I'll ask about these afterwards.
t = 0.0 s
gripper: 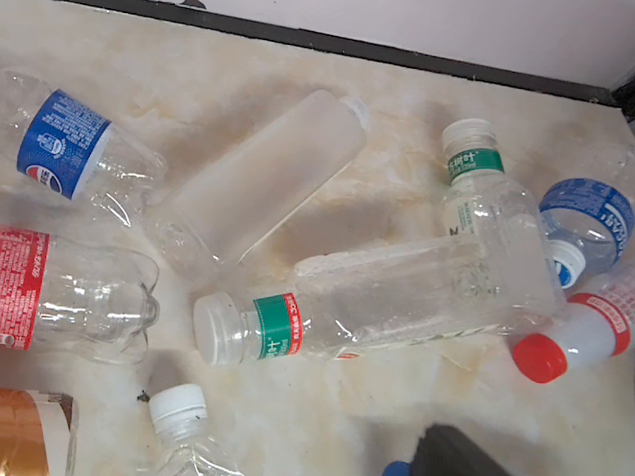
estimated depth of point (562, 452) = 49.0 cm.
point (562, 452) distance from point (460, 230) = 15.9 cm.
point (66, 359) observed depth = 31.7 cm.
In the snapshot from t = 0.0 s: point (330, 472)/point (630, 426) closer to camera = Point (330, 472).
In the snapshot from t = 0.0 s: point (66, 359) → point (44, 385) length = 1.9 cm.
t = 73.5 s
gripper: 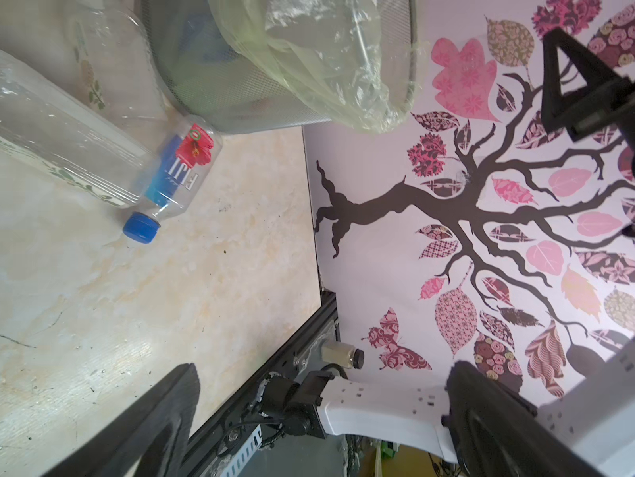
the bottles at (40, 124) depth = 21.3 cm.
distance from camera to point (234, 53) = 26.7 cm.
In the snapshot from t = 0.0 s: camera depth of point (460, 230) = 48.1 cm.
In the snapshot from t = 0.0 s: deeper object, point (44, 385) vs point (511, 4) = Point (511, 4).
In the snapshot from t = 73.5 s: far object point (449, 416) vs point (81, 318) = Point (449, 416).
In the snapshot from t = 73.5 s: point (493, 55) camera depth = 47.1 cm.
